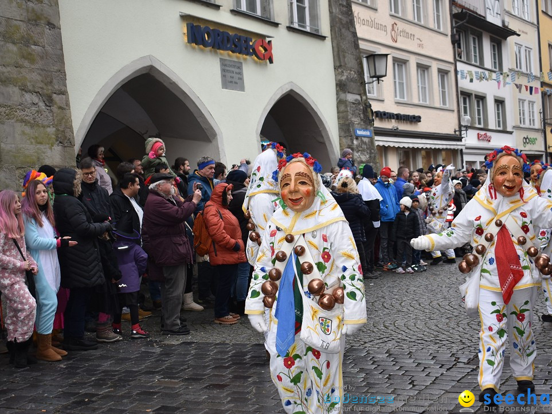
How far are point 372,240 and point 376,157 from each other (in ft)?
20.3

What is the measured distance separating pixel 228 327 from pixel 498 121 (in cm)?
2575

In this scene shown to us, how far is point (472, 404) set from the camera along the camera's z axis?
15.9 feet

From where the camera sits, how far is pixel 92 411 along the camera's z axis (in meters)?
5.13

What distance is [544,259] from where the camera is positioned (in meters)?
5.06

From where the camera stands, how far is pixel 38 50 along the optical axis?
973 cm

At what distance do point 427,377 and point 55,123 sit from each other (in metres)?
6.74

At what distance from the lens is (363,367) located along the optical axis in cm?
602

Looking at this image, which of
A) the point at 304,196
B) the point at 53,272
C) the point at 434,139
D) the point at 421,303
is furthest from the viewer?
the point at 434,139

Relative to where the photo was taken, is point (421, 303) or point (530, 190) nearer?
point (530, 190)

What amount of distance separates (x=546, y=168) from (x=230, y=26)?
716 cm

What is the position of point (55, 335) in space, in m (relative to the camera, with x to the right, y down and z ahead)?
(-2.49, 1.46, 7.65)

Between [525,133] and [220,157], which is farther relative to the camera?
[525,133]

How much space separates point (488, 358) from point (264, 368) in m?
2.15

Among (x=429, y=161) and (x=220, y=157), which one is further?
(x=429, y=161)

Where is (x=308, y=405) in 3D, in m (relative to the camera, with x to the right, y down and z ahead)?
(0.21, 1.28, 4.34)

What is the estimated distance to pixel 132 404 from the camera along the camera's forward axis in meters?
5.27

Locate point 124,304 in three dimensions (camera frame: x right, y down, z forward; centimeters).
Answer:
(-172, 110, 768)

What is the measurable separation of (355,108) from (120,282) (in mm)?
10832

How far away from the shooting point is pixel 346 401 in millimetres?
5113

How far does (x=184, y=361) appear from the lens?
6.54 m

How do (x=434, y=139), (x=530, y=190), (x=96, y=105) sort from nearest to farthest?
(x=530, y=190), (x=96, y=105), (x=434, y=139)

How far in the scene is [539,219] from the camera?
17.3 ft
